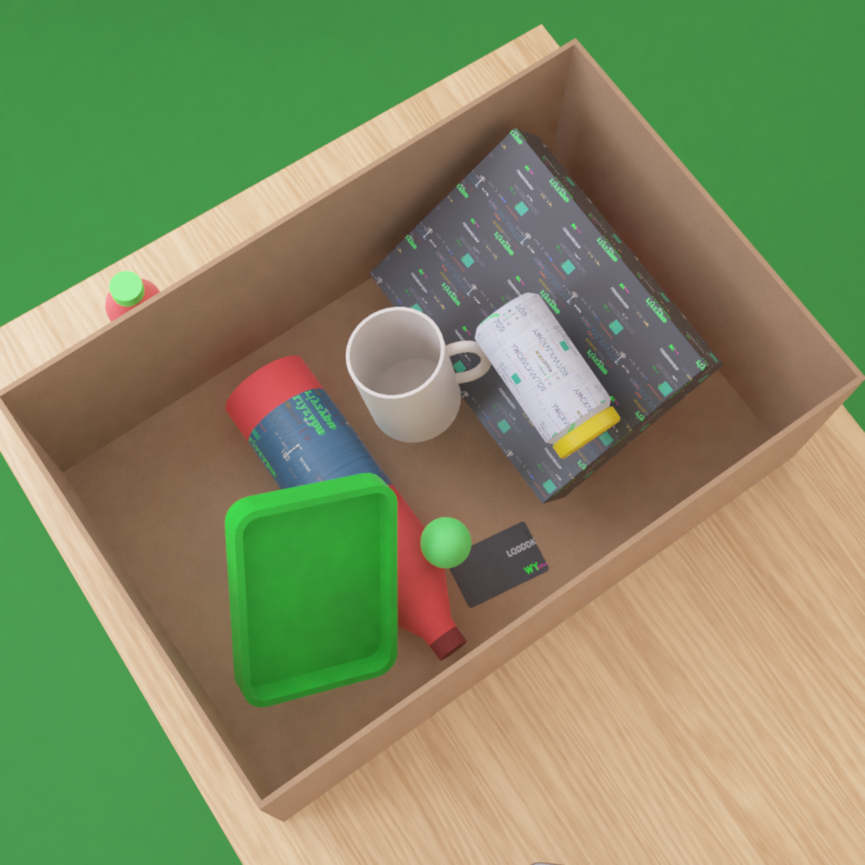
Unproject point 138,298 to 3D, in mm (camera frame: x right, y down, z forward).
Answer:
(-268, -122, 1239)

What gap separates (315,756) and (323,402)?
0.32m

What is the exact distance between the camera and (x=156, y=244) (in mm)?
1394

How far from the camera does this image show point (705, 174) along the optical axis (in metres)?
2.49

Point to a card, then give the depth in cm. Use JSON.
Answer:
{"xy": [499, 565], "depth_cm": 129.2}

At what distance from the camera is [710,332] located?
1.32 metres

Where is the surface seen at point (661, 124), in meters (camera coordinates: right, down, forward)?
(0.425, -0.571, 2.519)

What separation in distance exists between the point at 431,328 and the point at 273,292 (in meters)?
0.17

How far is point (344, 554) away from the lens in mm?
1165

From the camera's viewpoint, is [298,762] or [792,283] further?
[792,283]

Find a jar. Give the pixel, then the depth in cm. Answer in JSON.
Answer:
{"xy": [546, 374], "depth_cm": 113.6}

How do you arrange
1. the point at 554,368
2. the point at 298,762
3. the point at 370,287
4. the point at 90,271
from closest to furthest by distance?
the point at 554,368
the point at 298,762
the point at 370,287
the point at 90,271

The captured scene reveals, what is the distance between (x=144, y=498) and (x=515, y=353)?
1.328ft

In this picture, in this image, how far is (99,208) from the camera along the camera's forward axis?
8.006ft

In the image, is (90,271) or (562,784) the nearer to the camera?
(562,784)

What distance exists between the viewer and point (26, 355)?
4.437ft

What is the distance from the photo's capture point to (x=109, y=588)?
1.28 metres

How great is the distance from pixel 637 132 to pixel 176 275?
1.597 feet

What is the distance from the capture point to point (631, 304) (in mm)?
1192
